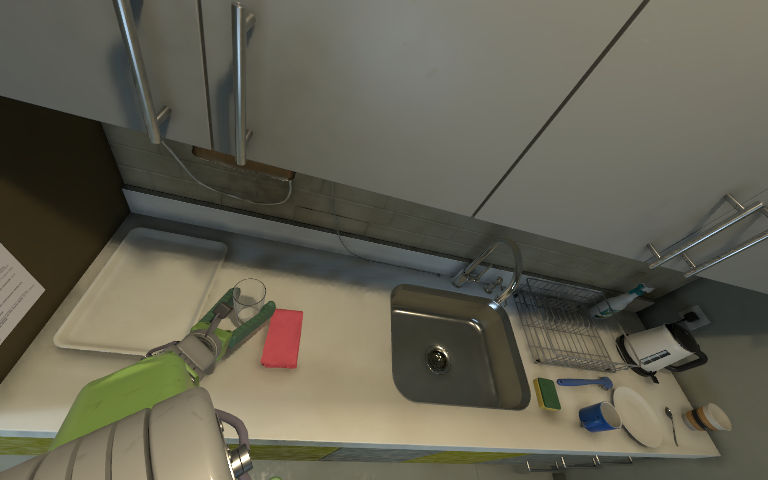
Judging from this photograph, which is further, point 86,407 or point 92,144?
point 92,144

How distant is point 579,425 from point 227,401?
3.684 ft

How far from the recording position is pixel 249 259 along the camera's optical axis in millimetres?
1014

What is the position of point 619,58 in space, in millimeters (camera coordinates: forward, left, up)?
(326, -253, 195)

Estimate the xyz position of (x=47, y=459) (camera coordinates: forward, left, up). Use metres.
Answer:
(0.143, 0.159, -0.104)

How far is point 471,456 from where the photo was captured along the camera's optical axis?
128.7 cm

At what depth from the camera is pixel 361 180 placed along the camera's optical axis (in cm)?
44.8

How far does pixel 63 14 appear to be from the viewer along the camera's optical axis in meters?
0.29

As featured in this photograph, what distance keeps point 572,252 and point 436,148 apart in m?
1.05

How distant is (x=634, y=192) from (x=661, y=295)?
1408mm

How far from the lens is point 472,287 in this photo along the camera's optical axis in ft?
4.18

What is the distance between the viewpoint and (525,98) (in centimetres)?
35.7

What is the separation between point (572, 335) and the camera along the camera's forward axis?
1.30 metres

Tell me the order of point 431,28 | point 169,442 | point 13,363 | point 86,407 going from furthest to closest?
point 13,363 > point 431,28 > point 86,407 > point 169,442

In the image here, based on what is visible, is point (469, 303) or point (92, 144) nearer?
point (92, 144)

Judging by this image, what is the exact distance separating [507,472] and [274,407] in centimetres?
162.7

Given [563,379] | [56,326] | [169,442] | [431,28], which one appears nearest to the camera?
[169,442]

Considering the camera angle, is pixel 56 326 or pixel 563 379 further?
pixel 563 379

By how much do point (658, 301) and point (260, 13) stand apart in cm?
194.4

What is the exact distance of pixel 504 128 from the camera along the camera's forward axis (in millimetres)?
386

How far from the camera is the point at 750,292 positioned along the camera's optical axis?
118.5cm

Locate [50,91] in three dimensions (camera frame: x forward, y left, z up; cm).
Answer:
(34.7, 38.2, 17.0)

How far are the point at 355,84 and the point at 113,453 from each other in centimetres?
35.5
